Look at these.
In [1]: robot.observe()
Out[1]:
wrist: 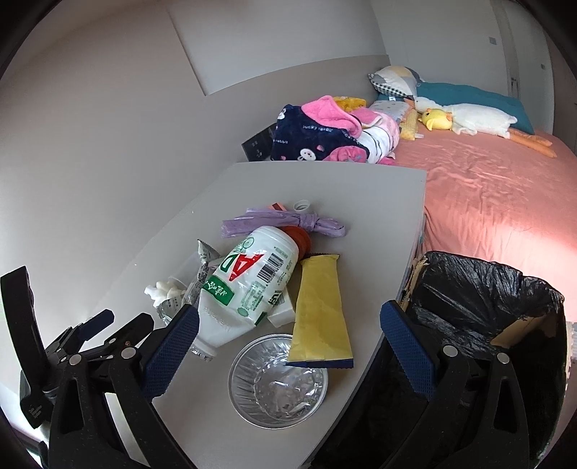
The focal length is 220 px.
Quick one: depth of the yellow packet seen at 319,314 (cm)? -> 17.0 centimeters.
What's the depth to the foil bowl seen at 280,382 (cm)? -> 17.5 centimeters.
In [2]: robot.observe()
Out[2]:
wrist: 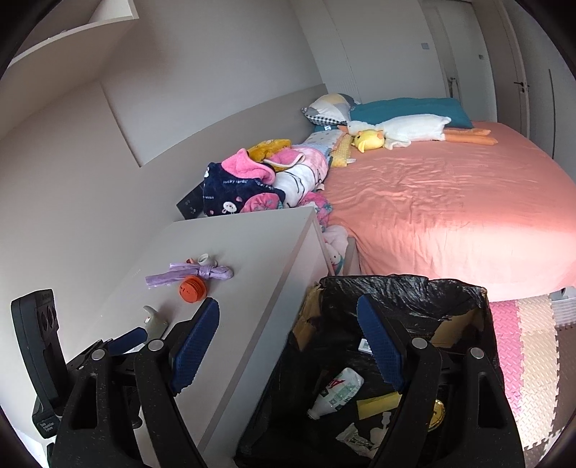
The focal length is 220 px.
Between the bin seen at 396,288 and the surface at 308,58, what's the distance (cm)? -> 259.3 centimeters.
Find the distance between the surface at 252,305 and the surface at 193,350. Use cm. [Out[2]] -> 22.1 centimeters.
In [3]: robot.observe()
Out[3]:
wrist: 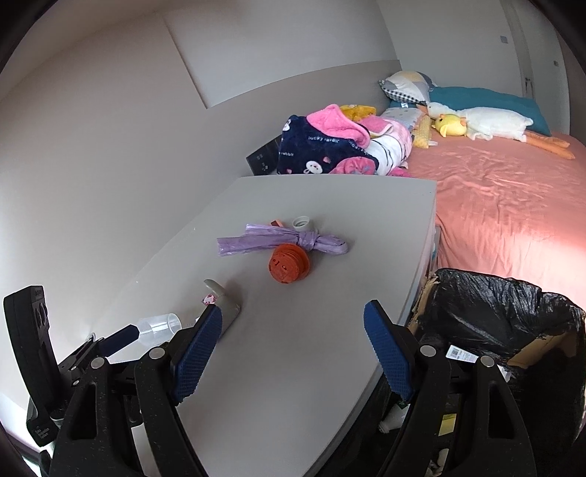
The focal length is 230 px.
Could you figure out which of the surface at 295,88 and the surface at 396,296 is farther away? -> The surface at 295,88.
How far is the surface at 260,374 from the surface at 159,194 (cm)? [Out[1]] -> 44.6 centimeters.
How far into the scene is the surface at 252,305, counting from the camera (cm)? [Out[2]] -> 29.6 centimeters.
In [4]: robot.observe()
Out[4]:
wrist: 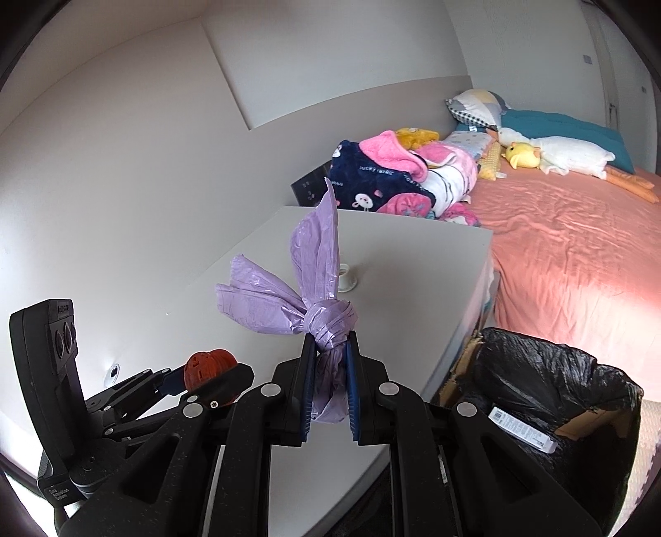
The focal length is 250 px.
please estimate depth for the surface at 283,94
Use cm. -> 52.7 centimeters.
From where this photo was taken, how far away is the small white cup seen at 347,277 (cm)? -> 31.6 centimeters.
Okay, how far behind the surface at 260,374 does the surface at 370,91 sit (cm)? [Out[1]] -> 115.2 centimeters.
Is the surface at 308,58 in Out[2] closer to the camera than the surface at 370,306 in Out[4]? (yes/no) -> No.
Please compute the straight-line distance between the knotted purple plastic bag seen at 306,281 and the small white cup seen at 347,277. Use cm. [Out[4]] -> 18.5 centimeters.
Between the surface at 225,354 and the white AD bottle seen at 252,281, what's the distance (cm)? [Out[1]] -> 9.3 centimeters.
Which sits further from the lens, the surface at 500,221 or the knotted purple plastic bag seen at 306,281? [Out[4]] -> The surface at 500,221.
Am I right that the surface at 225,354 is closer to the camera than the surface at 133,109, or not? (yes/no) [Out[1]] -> Yes.
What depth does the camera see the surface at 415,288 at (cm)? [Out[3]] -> 21.7 centimeters.
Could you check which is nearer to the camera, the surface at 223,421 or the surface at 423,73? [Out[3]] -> The surface at 223,421.
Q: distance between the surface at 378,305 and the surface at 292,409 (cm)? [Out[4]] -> 23.1 centimeters.
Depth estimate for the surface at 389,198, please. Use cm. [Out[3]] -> 31.5 centimeters.
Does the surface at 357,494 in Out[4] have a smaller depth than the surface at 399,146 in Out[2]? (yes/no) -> Yes.
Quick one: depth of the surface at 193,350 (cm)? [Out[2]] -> 7.9 centimeters.
